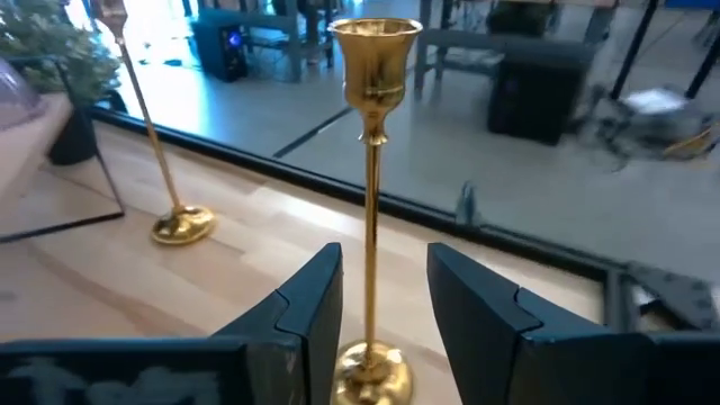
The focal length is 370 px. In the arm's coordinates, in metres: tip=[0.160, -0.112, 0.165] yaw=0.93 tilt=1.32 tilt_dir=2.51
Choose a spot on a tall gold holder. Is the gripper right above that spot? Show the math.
Tall gold holder: at (374, 372)
Going straight down, the gripper lands: below the image
Offset right in the image ≈ -0.007 m
Offset up in the image ≈ 0.062 m
Image right, in the arm's axes = (cos(yaw), sin(yaw)) = (cos(0.93), sin(0.93)) = (0.598, 0.802)
Image up, in the arm's axes = (-sin(yaw), cos(yaw)) = (-0.802, 0.598)
Move = offset right × image right + offset up × image up = -0.007 × (0.598, 0.802) + 0.062 × (-0.802, 0.598) = (-0.054, 0.031) m
Target = tip + move = (0.160, -0.112) + (-0.054, 0.031) = (0.106, -0.081) m
Length of the move = √((-0.054)² + 0.031²) = 0.062 m
Lined up (within 0.02 m)? 0.062 ≥ 0.02, so no
